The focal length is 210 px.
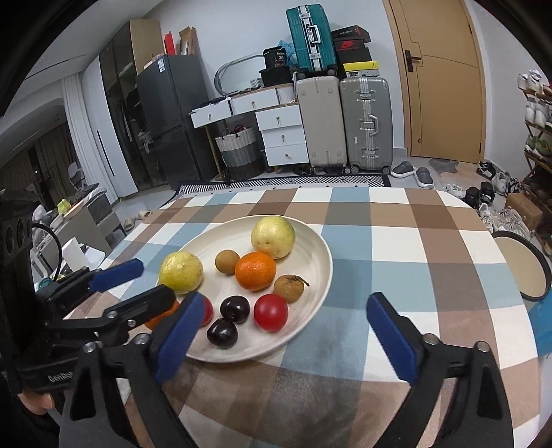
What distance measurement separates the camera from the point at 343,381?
0.441 ft

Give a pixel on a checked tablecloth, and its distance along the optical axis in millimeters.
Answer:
(396, 241), 247 millimeters

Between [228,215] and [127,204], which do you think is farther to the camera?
[127,204]

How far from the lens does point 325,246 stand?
8.74 inches

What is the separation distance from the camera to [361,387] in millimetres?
126

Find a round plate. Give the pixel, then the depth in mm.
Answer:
[320, 261], 229 mm

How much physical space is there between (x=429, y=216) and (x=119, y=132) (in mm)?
4002

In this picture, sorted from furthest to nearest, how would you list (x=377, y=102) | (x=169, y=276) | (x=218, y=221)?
(x=377, y=102)
(x=218, y=221)
(x=169, y=276)

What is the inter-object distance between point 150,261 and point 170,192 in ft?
8.574

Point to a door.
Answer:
(445, 79)

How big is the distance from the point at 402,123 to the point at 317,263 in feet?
9.286

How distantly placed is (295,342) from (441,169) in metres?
2.569

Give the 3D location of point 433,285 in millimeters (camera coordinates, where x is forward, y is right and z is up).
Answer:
(181, 157, -50)

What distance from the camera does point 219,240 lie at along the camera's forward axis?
299 mm

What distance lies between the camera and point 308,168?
209.9cm

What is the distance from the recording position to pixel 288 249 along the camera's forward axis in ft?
0.790

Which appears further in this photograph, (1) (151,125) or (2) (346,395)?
(1) (151,125)

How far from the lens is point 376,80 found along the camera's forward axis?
4.515 feet

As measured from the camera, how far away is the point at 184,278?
214 mm

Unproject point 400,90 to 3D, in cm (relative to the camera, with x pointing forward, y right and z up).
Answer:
(187.4, 142.1, 184.1)
